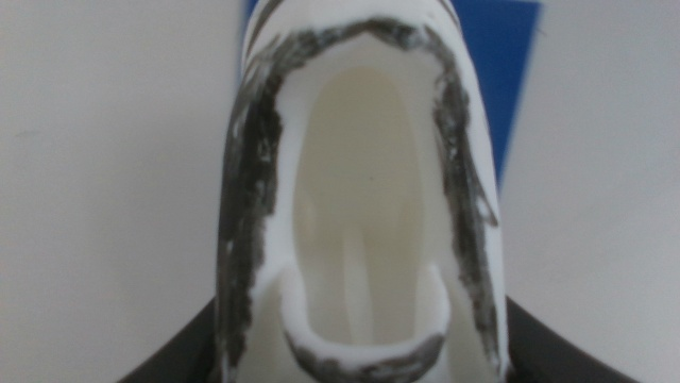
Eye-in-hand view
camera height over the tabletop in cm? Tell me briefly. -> The camera is at 18.4 centimetres.
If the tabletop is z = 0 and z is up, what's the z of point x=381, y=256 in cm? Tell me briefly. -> Its height is 8.6 centimetres.
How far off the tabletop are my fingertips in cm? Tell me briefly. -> The drop is 7.4 centimetres.
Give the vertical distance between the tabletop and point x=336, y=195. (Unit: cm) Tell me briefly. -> Its height is 7.7 centimetres.
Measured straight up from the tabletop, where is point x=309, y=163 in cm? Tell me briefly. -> Its height is 7.5 centimetres.
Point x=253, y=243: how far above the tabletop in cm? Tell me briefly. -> Its height is 11.4 centimetres.
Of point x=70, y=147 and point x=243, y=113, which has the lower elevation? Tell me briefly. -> It's point x=70, y=147.
